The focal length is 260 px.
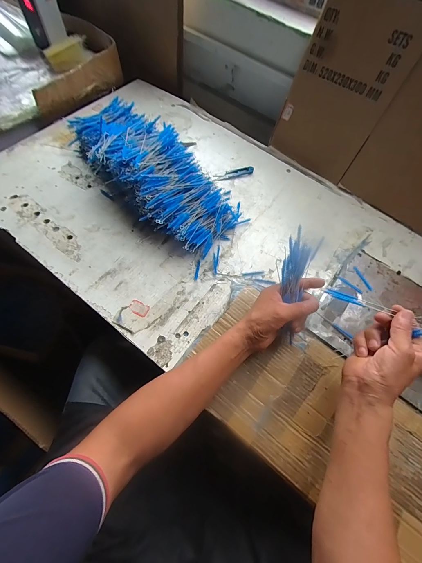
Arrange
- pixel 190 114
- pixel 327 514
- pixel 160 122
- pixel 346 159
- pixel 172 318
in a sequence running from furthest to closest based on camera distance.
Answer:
pixel 190 114, pixel 346 159, pixel 160 122, pixel 172 318, pixel 327 514

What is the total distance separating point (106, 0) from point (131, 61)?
16.4cm

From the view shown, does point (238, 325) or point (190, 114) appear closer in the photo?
point (238, 325)

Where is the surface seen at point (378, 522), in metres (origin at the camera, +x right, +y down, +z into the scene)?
(0.182, 0.262, 0.282)

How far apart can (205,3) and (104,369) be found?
92.7cm

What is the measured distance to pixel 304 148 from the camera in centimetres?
67.6

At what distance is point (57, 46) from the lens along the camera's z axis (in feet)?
2.459

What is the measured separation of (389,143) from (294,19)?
36.3 cm

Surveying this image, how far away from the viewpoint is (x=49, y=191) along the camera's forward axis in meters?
0.602

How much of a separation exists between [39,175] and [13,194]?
0.236 feet

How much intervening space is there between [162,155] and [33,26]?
669mm

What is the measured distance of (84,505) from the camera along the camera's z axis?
255mm

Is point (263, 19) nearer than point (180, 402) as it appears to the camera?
No

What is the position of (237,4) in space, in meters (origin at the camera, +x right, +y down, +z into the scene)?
(0.066, -0.678, 0.635)

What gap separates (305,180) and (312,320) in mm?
385

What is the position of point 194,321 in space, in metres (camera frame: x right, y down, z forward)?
(-0.031, 0.074, 0.476)

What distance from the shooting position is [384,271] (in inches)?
21.34

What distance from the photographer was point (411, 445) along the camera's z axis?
1.334 feet

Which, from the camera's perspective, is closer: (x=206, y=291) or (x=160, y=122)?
(x=206, y=291)

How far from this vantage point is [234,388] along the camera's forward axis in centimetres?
42.7

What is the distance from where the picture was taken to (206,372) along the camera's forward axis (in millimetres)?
386

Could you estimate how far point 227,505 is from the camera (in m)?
0.496

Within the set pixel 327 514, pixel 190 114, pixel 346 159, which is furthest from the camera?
pixel 190 114
